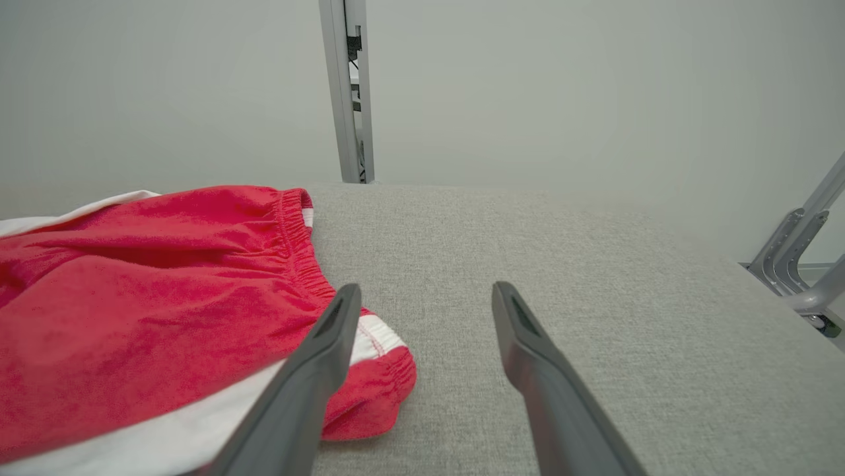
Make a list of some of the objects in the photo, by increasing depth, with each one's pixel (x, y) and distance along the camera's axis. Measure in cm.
red and white shorts: [138, 330], 14.9 cm
grey metal frame: [340, 19], 50.5 cm

